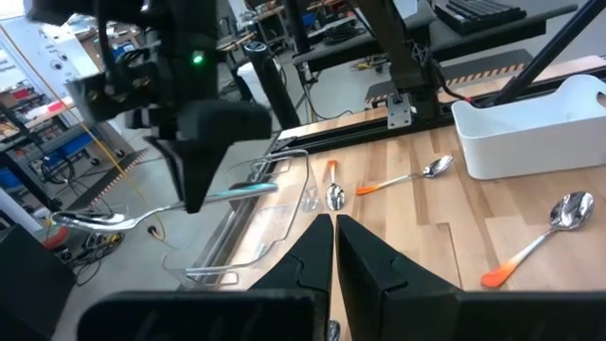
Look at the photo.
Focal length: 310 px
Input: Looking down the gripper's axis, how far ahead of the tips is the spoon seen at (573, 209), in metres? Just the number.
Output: 0.22
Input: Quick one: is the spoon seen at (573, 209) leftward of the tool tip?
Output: No.
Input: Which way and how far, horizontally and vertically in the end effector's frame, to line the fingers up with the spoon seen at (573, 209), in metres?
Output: 0.30 to the right / 0.11 down
